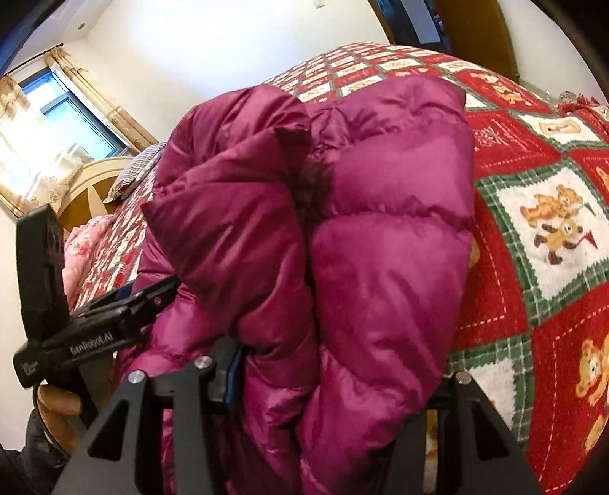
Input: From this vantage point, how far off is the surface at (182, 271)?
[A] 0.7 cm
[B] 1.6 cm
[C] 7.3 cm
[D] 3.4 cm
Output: C
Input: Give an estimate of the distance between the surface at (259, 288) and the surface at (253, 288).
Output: 0.2 cm
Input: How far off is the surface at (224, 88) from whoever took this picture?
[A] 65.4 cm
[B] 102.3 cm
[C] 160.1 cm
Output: C
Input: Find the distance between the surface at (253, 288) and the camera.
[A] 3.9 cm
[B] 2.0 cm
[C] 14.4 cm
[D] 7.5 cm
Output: D
